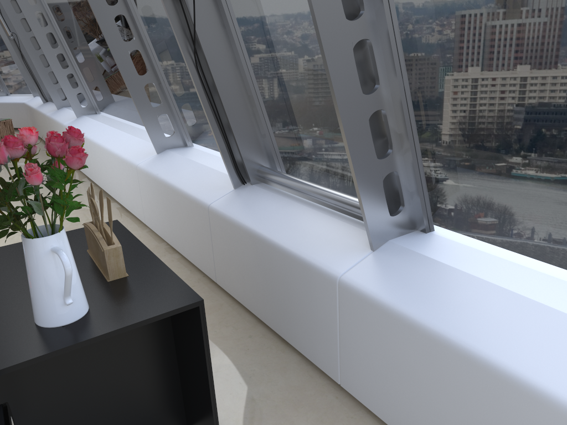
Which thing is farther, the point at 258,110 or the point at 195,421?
the point at 258,110

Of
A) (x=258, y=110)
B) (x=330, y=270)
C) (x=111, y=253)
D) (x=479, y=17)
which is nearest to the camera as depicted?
(x=479, y=17)

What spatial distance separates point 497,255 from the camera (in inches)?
81.6

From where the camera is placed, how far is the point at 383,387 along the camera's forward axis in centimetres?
208

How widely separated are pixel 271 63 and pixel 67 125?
17.5ft

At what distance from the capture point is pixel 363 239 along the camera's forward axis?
2.37 meters

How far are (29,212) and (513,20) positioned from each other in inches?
61.3

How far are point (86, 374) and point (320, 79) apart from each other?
1.69 meters

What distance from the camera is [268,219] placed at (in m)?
2.83

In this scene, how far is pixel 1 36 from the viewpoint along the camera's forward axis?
34.0ft

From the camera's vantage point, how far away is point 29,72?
31.2ft

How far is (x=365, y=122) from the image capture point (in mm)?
2032

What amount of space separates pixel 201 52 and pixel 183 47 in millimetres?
122

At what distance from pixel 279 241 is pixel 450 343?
1.12m

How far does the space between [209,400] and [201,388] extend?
0.06 m

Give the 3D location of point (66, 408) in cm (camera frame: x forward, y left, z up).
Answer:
(178, 79, -71)

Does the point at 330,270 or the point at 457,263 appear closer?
the point at 457,263

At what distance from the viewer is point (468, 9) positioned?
5.29 ft

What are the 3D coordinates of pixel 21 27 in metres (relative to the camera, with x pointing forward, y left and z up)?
(7.97, 4.25, 3.01)

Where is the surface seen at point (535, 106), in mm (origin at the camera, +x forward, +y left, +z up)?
(1593, -817, 344)

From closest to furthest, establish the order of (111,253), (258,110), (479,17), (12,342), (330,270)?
1. (12,342)
2. (479,17)
3. (111,253)
4. (330,270)
5. (258,110)

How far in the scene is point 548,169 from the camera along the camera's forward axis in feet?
5.47

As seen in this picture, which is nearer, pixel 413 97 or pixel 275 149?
pixel 413 97
